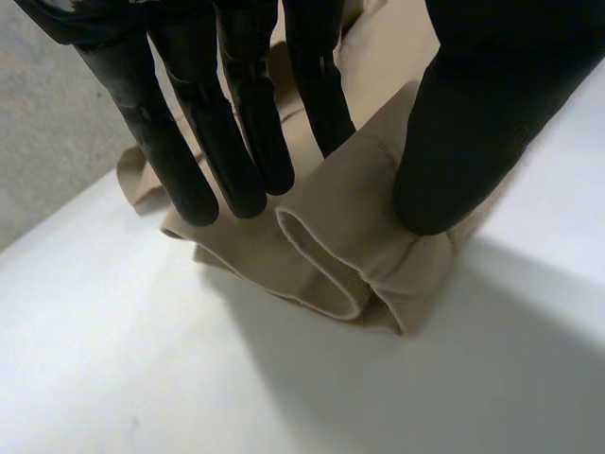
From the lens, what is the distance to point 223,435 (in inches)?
4.92

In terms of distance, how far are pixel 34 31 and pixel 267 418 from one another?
2.104 feet

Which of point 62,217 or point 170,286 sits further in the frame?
point 62,217

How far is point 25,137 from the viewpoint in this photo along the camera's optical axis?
558mm

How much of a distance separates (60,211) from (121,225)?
34.5 cm

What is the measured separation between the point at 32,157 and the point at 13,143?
2.9 cm

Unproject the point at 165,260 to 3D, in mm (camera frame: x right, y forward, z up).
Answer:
(-84, 227, -19)

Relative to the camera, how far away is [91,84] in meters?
0.569

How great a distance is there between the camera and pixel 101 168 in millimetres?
616

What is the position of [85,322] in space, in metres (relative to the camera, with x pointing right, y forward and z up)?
(-0.132, 0.223, -0.056)

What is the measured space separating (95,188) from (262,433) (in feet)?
1.869

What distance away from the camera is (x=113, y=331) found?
200 mm

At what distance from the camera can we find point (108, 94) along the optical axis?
0.584 m

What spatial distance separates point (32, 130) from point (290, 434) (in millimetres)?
638

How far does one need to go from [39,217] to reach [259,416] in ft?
2.089

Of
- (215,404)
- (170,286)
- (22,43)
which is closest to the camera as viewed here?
(215,404)

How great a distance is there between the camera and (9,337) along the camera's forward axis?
0.267 meters

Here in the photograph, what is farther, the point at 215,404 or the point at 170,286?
the point at 170,286

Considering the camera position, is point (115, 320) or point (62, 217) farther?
point (62, 217)

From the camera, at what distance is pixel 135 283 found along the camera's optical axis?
226 millimetres

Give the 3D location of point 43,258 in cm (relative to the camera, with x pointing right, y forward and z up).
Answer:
(-26.2, 37.0, -2.9)

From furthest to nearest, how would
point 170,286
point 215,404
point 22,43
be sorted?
1. point 22,43
2. point 170,286
3. point 215,404

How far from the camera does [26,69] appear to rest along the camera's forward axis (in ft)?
1.743
